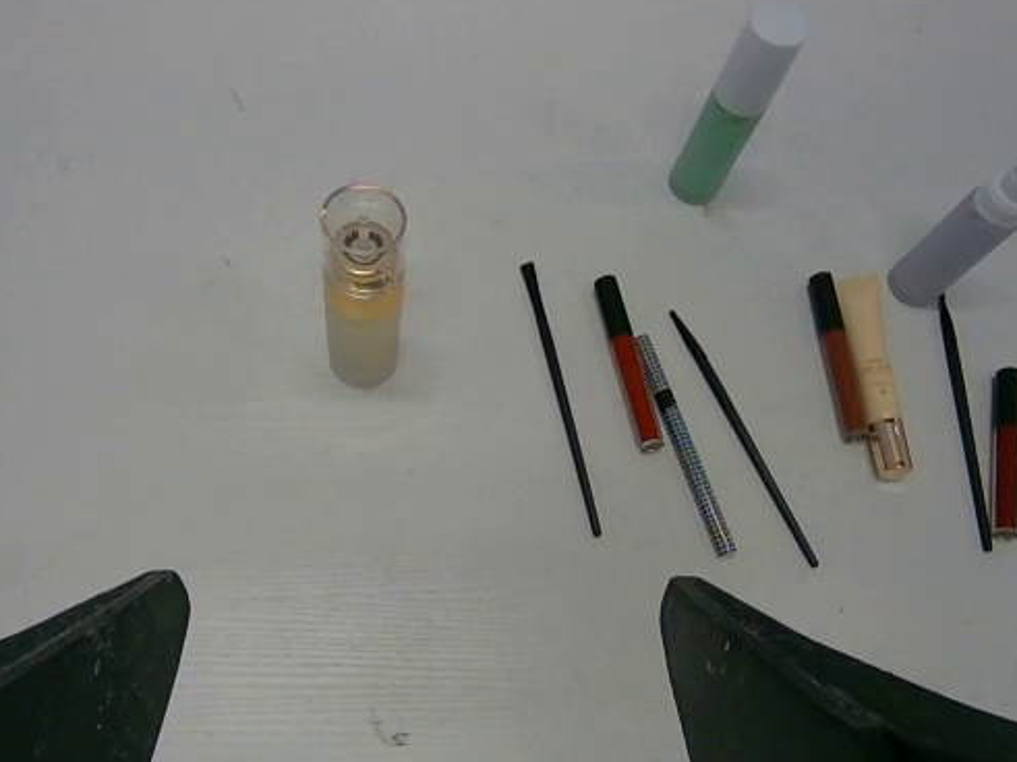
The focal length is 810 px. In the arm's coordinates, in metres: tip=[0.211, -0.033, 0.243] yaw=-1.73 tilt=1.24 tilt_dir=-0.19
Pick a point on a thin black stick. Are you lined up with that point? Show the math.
Thin black stick: pixel (529, 268)
Going straight down, the gripper lands at: (386, 711)
Gap right in the image ≈ 0.071 m
Gap up in the image ≈ 0.243 m
Image right, in the arm's axes = (cos(yaw), sin(yaw)) = (cos(-1.73), sin(-1.73)) = (-0.159, -0.987)
Image up, in the arm's axes = (-sin(yaw), cos(yaw)) = (0.987, -0.159)
Move = gap right * image right + gap up * image up = 0.071 * (-0.159, -0.987) + 0.243 * (0.987, -0.159) = (0.229, -0.109) m
New position = tip + move = (0.211, -0.033) + (0.229, -0.109) = (0.440, -0.142) m
Length of the move = sqrt(0.229^2 + (-0.109)^2) = 0.254 m
Lined up (within 0.02 m)? 0.254 >= 0.02, so no
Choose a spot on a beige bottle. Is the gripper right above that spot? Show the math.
Beige bottle: pixel (363, 216)
Going straight down, the gripper lands at: (386, 711)
Gap right in the image ≈ -0.019 m
Gap up in the image ≈ 0.182 m
Image right, in the arm's axes = (cos(yaw), sin(yaw)) = (cos(-1.73), sin(-1.73)) = (-0.159, -0.987)
Image up, in the arm's axes = (-sin(yaw), cos(yaw)) = (0.987, -0.159)
Move = gap right * image right + gap up * image up = -0.019 * (-0.159, -0.987) + 0.182 * (0.987, -0.159) = (0.183, -0.010) m
New position = tip + move = (0.211, -0.033) + (0.183, -0.010) = (0.394, -0.043) m
Length of the move = sqrt(0.183^2 + (-0.010)^2) = 0.183 m
Lined up (within 0.02 m)? 0.183 >= 0.02, so no
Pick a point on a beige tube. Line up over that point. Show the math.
Beige tube: pixel (860, 292)
Going straight down, the gripper lands at: (386, 711)
Gap right in the image ≈ 0.265 m
Gap up in the image ≈ 0.239 m
Image right, in the arm's axes = (cos(yaw), sin(yaw)) = (cos(-1.73), sin(-1.73)) = (-0.159, -0.987)
Image up, in the arm's axes = (-sin(yaw), cos(yaw)) = (0.987, -0.159)
Move = gap right * image right + gap up * image up = 0.265 * (-0.159, -0.987) + 0.239 * (0.987, -0.159) = (0.194, -0.300) m
New position = tip + move = (0.211, -0.033) + (0.194, -0.300) = (0.405, -0.333) m
Length of the move = sqrt(0.194^2 + (-0.300)^2) = 0.357 m
Lined up before moving (within 0.02 m)? 0.357 >= 0.02, so no
